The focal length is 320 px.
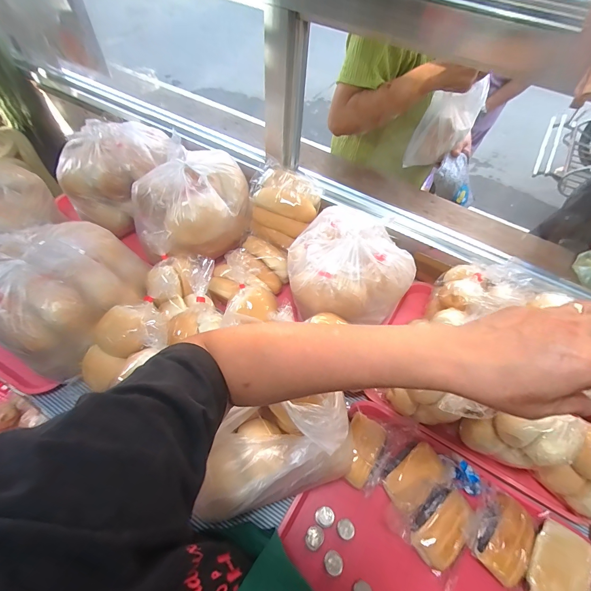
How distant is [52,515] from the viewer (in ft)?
0.433

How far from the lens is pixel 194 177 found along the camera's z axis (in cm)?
65.5

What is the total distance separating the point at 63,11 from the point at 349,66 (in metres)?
0.692

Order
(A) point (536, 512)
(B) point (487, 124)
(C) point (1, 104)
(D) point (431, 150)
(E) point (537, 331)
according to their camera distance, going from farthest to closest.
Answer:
1. (B) point (487, 124)
2. (C) point (1, 104)
3. (D) point (431, 150)
4. (A) point (536, 512)
5. (E) point (537, 331)

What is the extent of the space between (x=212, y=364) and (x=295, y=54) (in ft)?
1.893

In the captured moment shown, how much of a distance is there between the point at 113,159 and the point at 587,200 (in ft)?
3.444

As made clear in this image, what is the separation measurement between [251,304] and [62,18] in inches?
34.50

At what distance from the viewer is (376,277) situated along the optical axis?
1.767 ft

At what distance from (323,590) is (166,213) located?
659mm

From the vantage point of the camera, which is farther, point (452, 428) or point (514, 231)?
point (514, 231)

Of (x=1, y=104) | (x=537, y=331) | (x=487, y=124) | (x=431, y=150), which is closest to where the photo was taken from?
(x=537, y=331)

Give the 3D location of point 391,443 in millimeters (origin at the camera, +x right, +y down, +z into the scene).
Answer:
(159, 245, 530)

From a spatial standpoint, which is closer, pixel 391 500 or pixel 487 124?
pixel 391 500

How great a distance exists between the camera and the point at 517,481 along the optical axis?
20.70 inches

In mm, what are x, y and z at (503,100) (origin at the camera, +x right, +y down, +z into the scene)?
(875, -820, 1343)

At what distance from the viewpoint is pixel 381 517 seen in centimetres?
47.4

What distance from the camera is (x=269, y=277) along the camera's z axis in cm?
66.9

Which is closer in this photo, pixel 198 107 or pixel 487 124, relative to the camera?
pixel 198 107

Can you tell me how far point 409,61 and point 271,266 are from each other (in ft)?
2.009

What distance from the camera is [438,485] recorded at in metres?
0.492

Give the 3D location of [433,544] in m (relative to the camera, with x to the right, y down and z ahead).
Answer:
(0.195, 0.351, 0.451)

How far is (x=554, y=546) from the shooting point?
0.445 meters

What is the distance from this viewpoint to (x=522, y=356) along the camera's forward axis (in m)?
0.215
